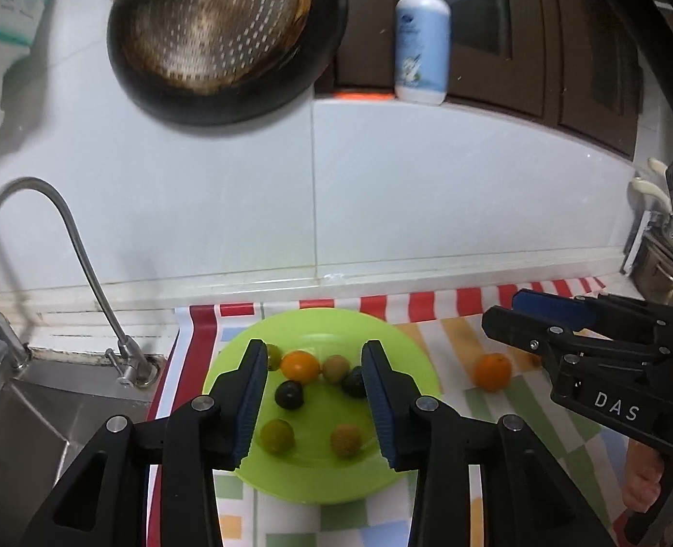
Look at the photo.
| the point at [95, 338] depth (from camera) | 30.4 centimeters. |
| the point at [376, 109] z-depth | 25.8 centimeters. |
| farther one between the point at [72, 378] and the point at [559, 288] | The point at [559, 288]. |
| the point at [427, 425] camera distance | 7.1 centimeters. |
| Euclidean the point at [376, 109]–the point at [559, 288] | 41.2 centimeters. |
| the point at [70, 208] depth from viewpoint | 24.5 centimeters. |
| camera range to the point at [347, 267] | 35.7 centimeters. |
